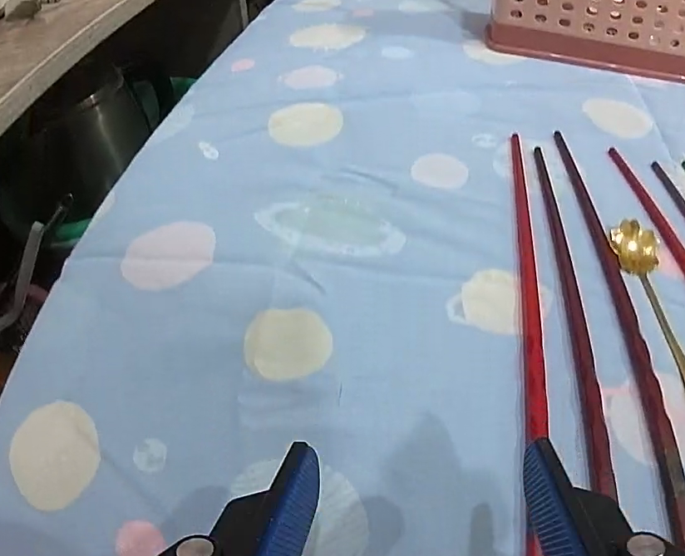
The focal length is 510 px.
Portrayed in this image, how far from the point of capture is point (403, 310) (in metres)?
0.21

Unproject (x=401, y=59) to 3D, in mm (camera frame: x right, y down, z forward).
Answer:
(39, -163, 356)

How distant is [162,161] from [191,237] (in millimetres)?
76

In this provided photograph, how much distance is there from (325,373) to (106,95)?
482 millimetres

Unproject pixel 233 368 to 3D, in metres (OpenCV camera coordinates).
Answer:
(-0.043, 0.035, 0.195)

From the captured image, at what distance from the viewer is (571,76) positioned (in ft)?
1.09

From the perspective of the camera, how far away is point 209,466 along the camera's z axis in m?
0.17

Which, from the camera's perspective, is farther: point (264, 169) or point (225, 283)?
point (264, 169)

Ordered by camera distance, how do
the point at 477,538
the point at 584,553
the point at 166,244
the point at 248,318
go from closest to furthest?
the point at 584,553 → the point at 477,538 → the point at 248,318 → the point at 166,244

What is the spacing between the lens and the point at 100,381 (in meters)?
0.20

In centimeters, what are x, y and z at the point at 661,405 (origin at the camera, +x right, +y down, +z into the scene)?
(12.0, 4.8, 16.2)

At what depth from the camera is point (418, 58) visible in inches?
13.96

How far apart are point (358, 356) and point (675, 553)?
142mm

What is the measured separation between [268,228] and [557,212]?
0.464 ft

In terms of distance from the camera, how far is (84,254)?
24.7cm

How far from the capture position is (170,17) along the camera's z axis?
62.7cm

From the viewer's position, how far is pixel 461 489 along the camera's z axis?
0.16m

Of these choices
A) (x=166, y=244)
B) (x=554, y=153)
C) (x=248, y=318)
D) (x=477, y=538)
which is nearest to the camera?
(x=477, y=538)

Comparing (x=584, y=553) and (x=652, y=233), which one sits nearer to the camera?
(x=584, y=553)

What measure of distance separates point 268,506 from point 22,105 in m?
0.29

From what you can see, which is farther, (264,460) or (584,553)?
(264,460)

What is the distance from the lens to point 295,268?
226 mm

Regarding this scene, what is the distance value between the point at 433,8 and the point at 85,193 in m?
0.42
